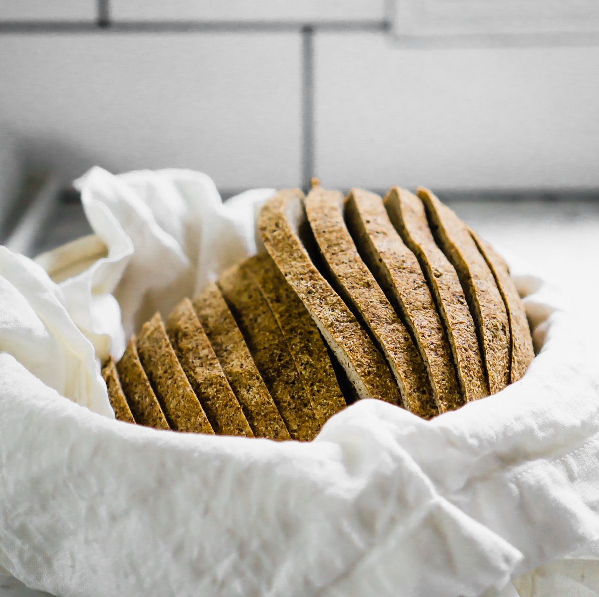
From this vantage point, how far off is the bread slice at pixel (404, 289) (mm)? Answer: ~405mm
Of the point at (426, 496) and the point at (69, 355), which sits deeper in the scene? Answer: the point at (69, 355)
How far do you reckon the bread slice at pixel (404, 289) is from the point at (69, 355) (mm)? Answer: ~135mm
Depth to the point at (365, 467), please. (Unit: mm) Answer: ~341mm
